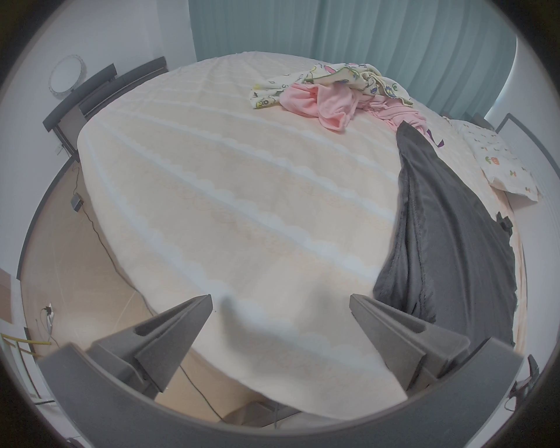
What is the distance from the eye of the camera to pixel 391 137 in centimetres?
24.2

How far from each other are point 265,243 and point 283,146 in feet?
0.455

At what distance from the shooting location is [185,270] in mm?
117

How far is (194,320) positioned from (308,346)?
0.087 metres

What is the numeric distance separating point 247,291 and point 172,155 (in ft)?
0.688

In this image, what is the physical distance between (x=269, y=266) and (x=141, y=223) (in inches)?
5.84

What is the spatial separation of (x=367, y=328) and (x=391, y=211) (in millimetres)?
144

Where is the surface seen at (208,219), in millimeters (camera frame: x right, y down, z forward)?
(-69, -4, 138)

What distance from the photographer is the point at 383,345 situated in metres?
0.052

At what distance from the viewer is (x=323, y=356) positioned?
0.094m

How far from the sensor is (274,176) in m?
0.168

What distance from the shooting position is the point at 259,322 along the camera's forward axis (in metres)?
0.104

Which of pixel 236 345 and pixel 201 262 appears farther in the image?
pixel 201 262

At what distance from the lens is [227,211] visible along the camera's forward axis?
144 mm

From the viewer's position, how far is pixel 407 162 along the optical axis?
193mm

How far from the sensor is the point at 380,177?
18.2cm

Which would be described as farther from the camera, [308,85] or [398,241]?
[308,85]

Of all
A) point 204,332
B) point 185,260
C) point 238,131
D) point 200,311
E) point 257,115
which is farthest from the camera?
point 257,115

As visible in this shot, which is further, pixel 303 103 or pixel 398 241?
pixel 303 103

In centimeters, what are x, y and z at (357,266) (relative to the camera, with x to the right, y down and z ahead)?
(7.2, 4.0, 12.8)

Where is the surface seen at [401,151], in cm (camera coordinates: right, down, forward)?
(21.9, -13.0, 21.0)

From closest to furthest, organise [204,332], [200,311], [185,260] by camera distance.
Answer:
[200,311] → [204,332] → [185,260]

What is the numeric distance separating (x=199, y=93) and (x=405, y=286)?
21.42 inches
